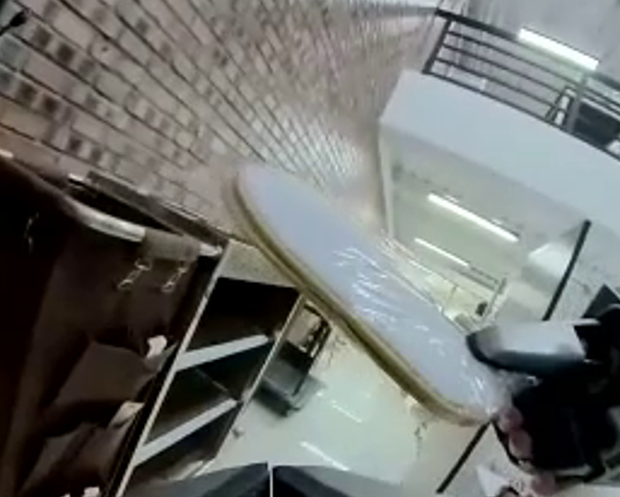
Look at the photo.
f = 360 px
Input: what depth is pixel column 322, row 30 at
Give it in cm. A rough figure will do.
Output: 166
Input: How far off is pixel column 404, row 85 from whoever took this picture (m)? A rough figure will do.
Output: 3.31
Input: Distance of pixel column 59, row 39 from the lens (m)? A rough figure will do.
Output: 0.65
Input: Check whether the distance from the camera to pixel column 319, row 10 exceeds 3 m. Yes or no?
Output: No.
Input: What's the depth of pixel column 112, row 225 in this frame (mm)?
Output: 442
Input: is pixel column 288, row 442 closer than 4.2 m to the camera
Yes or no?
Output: Yes.
